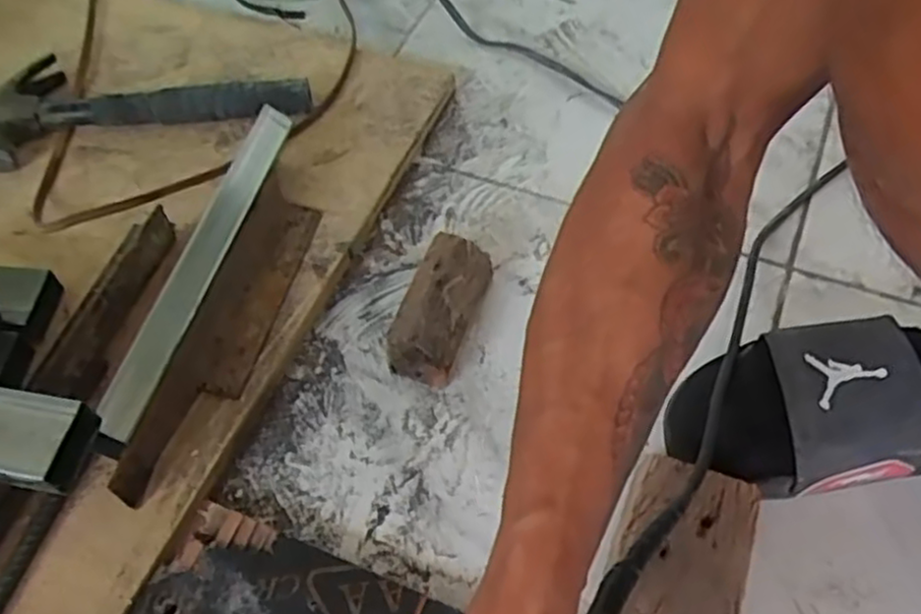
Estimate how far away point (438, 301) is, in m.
0.49
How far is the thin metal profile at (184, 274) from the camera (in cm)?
49.4
